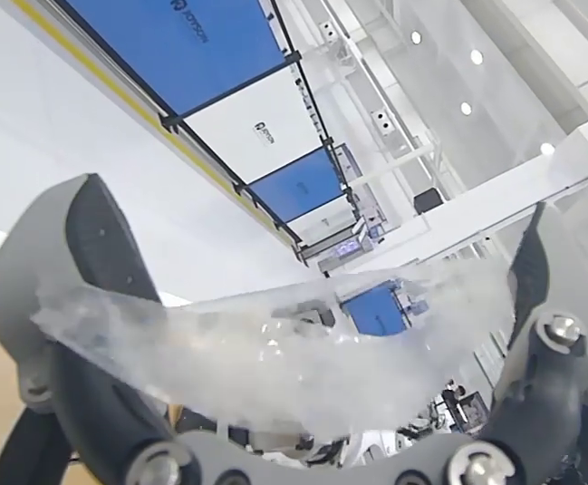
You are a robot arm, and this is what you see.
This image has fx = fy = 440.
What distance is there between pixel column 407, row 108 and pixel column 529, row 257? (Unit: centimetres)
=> Around 780.3cm
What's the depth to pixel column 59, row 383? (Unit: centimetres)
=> Around 7.7cm
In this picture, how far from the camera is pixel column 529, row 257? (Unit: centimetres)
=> Around 9.7cm
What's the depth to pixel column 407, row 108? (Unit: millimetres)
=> Around 7279mm
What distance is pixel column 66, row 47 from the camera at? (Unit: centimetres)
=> Around 223.8cm
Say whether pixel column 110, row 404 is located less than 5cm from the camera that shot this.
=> No
